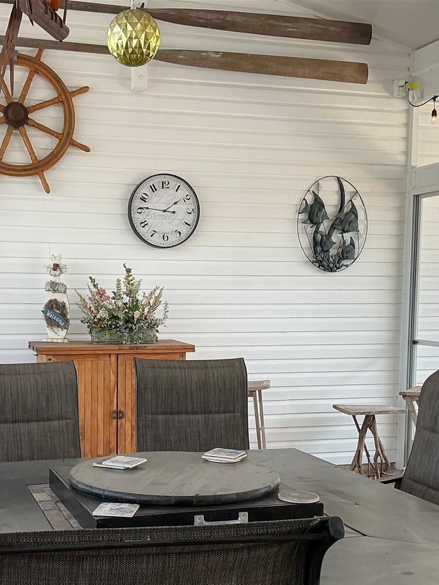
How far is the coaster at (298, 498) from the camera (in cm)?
214.2
